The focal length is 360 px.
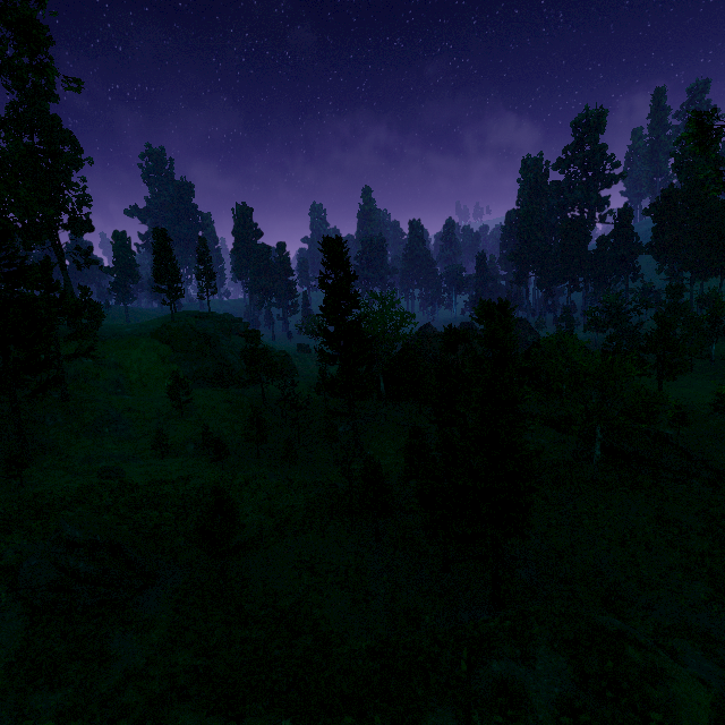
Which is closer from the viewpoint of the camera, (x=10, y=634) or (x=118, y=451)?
(x=10, y=634)

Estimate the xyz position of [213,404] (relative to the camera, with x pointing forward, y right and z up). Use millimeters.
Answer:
(51375, -21112, -6021)

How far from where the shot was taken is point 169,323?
59125 millimetres

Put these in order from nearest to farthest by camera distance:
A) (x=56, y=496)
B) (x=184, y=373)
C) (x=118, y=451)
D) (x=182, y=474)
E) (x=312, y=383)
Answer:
(x=56, y=496) → (x=182, y=474) → (x=118, y=451) → (x=184, y=373) → (x=312, y=383)

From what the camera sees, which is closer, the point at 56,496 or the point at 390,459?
the point at 56,496

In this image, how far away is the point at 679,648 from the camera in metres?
13.2

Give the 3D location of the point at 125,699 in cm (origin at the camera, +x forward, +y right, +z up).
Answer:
(1405, -920, -1307)

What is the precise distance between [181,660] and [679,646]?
2027cm

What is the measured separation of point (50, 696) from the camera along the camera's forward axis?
13.7 m

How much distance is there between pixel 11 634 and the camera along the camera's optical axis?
15648 mm

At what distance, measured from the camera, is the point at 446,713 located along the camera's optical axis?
968cm

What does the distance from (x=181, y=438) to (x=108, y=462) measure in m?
8.51

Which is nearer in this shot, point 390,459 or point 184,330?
point 390,459

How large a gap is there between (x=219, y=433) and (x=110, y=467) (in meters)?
13.7

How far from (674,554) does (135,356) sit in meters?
64.8

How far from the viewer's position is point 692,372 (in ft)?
199

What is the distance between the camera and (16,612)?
16.6 meters

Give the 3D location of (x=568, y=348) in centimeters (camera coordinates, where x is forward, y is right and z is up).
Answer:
(4916, 2788, 192)

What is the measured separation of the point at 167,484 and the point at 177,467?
437 centimetres

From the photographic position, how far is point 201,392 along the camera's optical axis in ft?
180

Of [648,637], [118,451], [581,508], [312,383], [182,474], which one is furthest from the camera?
[312,383]

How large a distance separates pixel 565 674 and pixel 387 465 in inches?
1178

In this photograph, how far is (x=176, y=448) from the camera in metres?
42.0
